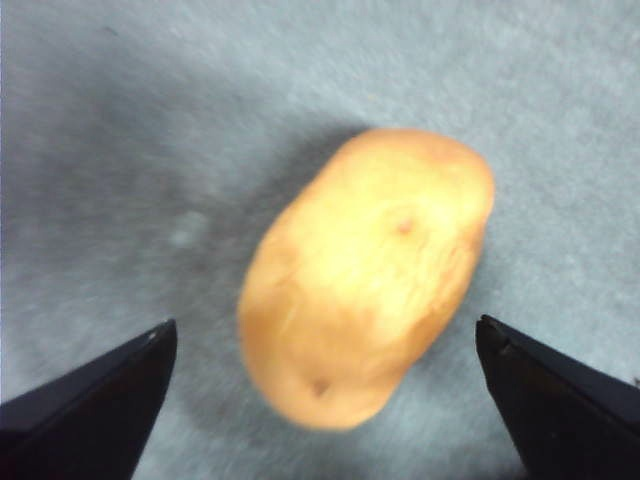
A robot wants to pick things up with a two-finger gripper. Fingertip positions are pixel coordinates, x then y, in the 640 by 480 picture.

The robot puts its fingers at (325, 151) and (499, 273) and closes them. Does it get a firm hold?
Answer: Yes

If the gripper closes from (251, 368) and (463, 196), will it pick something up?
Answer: No

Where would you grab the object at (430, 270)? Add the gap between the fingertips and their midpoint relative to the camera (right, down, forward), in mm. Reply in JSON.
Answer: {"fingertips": [[271, 196], [470, 345]], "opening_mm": 80, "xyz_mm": [13, 9, 148]}

